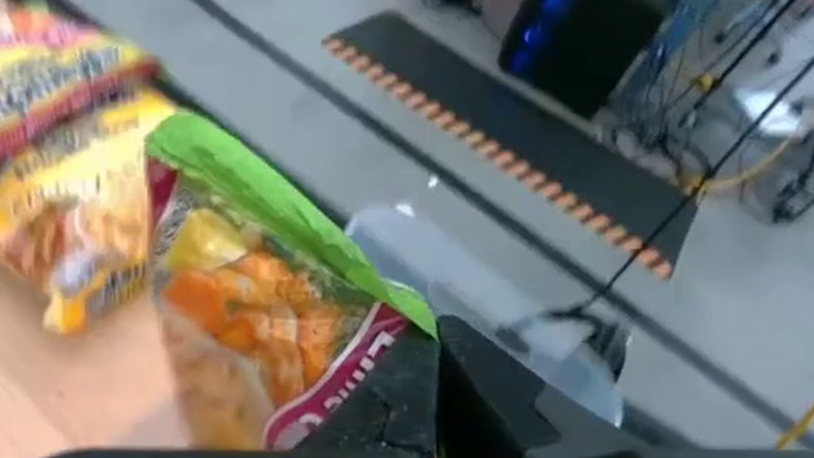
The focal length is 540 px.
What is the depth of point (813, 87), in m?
2.707
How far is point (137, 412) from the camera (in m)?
0.240
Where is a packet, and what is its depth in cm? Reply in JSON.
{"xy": [57, 218], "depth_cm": 24.8}
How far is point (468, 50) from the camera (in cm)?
227.2
